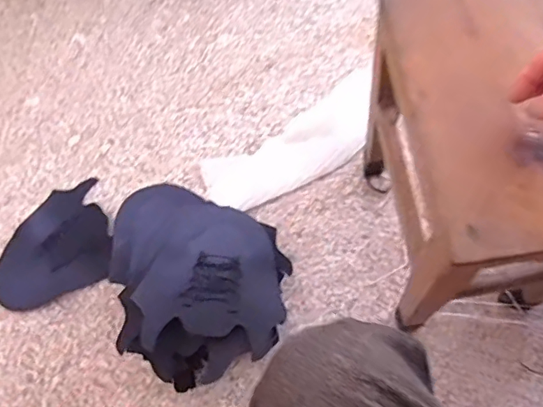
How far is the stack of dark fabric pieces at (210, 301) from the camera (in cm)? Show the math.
Edge pixels: (180, 187), (180, 393)
Physical size ≈ 32.2 cm
Size in the image = 393 − 187 = 206 px
Focal length ≈ 500 px
Distance from the camera = focal length × physical size ÷ size in the image = 500 × 32.2 ÷ 206 = 78.2 cm
